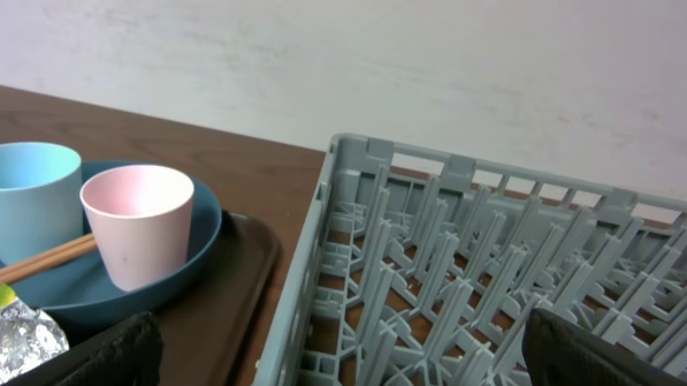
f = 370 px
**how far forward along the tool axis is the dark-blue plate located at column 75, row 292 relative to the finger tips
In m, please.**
0.158

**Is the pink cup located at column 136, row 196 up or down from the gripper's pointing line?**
down

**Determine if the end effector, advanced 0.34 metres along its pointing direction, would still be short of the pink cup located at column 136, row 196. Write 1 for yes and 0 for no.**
0

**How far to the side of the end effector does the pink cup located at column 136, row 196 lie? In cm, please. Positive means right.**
-16.2

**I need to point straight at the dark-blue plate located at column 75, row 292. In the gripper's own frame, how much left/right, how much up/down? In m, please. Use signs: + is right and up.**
[-0.200, -0.107]

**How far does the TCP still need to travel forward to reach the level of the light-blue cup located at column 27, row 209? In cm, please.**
15.8

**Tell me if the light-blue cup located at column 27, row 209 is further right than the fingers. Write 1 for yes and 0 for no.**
0

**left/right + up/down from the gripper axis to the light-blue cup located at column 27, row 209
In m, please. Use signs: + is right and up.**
[-0.213, -0.037]

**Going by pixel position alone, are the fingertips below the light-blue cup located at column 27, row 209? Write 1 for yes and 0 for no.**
1

